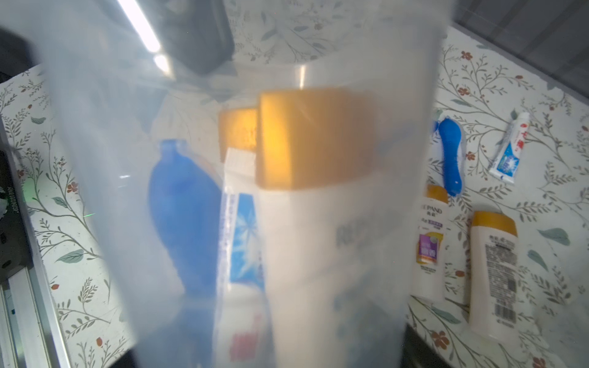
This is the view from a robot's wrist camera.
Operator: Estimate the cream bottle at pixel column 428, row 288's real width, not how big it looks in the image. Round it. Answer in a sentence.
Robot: Measured across, the cream bottle at pixel column 428, row 288 comes to 3 centimetres.
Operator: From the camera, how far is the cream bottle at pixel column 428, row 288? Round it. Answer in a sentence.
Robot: In camera coordinates, the cream bottle at pixel column 428, row 288 has a depth of 21 centimetres.
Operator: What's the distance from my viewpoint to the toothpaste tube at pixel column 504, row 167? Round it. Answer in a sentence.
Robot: The depth at the toothpaste tube at pixel column 504, row 167 is 26 centimetres.
